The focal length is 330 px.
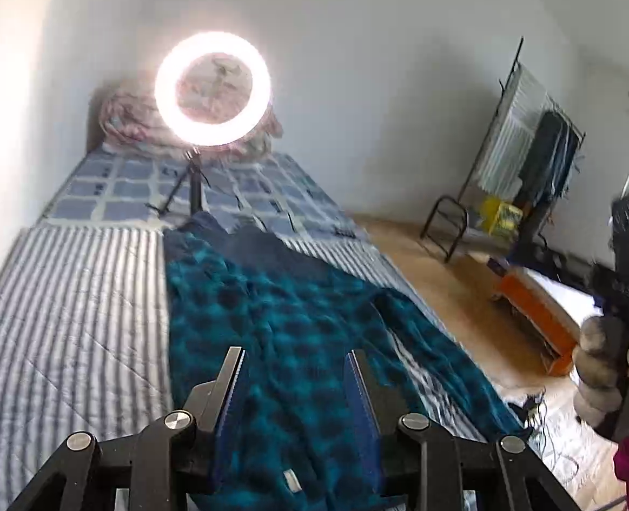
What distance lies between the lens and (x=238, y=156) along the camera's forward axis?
1338 millimetres

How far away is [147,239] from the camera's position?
0.713m

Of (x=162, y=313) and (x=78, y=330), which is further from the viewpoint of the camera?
(x=162, y=313)

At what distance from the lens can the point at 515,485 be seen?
2.07 inches

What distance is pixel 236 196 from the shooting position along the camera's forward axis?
1.151 meters

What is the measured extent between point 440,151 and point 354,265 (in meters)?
1.970

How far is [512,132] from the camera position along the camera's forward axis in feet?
7.301

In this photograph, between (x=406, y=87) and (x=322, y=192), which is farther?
(x=406, y=87)

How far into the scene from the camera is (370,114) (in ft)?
6.851

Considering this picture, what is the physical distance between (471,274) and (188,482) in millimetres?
2482

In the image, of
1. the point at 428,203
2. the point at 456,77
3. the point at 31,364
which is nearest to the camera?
the point at 31,364

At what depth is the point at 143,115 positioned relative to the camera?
1122 mm

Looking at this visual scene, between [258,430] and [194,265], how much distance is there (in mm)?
355

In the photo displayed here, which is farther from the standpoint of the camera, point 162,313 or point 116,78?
point 116,78

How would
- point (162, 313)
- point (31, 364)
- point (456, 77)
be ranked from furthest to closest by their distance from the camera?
point (456, 77) > point (162, 313) > point (31, 364)

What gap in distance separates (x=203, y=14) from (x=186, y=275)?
1537mm

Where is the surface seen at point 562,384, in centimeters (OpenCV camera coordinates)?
(153.0, 74.7, 152.5)

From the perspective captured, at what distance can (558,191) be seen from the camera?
2.577 meters

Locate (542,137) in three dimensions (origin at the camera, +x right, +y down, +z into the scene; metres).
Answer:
(2.016, -1.057, 2.329)

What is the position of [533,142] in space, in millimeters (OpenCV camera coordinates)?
(1946, -1021, 2407)

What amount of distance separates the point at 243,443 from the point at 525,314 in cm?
209.5

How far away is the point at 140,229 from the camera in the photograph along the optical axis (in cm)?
75.6

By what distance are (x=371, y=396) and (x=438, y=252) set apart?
2.518 m
